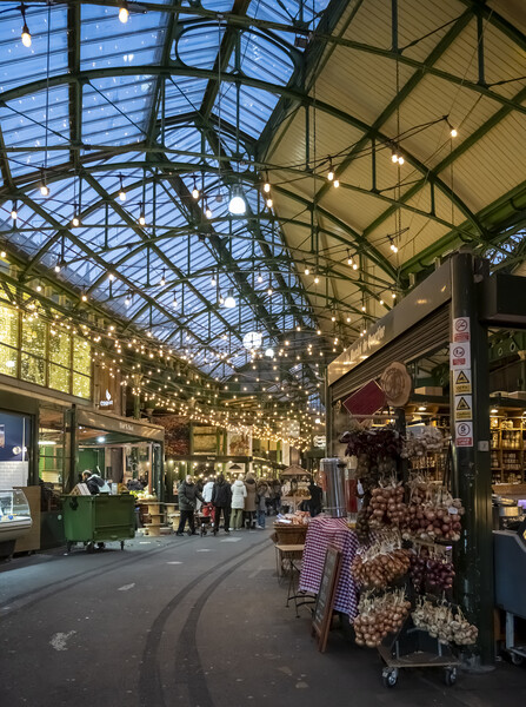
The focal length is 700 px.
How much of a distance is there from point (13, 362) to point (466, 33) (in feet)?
43.6

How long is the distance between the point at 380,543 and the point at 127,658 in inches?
93.1

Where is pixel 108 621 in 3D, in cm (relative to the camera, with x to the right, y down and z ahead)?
(-164, 285, 742)

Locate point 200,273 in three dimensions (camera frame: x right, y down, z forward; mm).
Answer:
(-1855, -2363, 20719)

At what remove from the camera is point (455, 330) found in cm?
591

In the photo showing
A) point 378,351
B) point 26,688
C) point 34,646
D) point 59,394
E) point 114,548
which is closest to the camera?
point 26,688

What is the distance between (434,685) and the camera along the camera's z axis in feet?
17.0

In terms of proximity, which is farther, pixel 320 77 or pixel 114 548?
pixel 114 548

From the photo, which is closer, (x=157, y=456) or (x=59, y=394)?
(x=59, y=394)

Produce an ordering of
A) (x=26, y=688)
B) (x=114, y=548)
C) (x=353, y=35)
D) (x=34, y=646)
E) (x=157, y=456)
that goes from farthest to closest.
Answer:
(x=157, y=456) → (x=114, y=548) → (x=353, y=35) → (x=34, y=646) → (x=26, y=688)

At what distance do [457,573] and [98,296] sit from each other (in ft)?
63.7

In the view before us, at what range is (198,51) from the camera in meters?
13.4

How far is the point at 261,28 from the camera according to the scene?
12.2 metres

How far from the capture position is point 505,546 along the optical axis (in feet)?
18.3

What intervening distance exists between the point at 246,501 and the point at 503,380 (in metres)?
8.73

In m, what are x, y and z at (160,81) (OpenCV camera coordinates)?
(-2.03, -5.38, 13.82)

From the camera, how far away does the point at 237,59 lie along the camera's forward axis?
37.7 feet

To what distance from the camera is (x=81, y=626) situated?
23.6 ft

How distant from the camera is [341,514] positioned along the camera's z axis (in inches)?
318

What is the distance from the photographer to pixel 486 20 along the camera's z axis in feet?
33.1

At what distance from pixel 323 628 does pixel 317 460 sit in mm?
29689

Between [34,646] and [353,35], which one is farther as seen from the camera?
[353,35]

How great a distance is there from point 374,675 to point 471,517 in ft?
4.78
